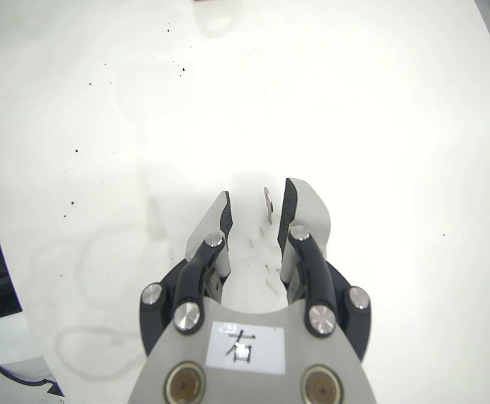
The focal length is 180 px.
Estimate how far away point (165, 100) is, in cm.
14.3
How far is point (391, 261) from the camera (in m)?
0.16
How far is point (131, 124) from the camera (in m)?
0.14
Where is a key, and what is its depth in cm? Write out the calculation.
Pixel: (270, 207)
Edge pixels: (266, 187), (272, 223)
Apparent size = √((272 - 266)² + (223 - 187)²) = 36 px
True size ≈ 3.0 cm
Distance = focal length × true size / apparent size = 180 × 3.0 / 36 = 15.0 cm
